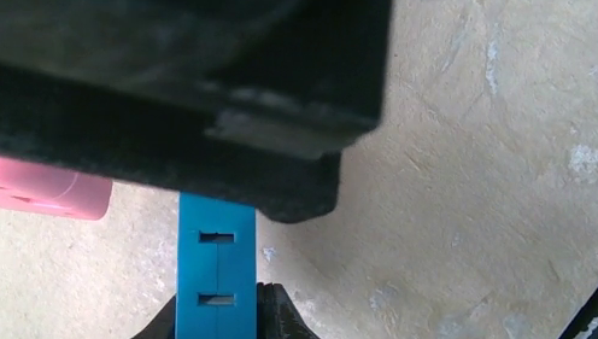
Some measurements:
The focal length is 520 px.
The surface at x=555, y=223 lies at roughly 6.6 inches from the camera.
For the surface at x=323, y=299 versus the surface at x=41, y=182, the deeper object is the surface at x=323, y=299.
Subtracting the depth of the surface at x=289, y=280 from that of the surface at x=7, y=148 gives -6.0 inches.
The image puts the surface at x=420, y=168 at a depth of 7.0 inches.
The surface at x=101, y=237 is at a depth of 8.4 inches.
